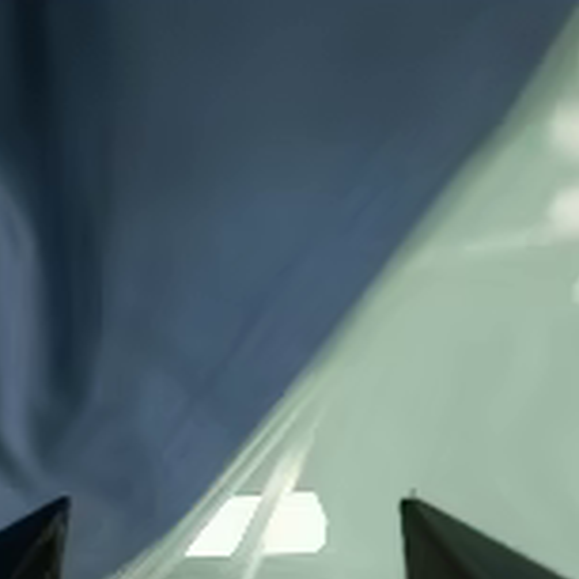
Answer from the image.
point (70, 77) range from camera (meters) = 0.27
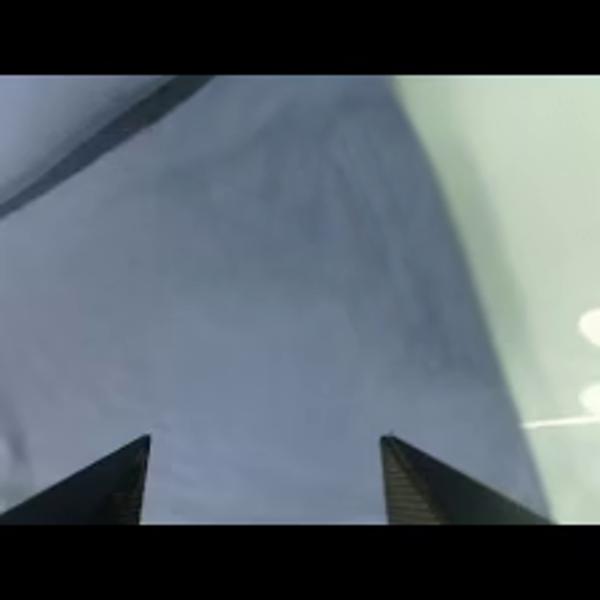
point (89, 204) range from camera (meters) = 0.27
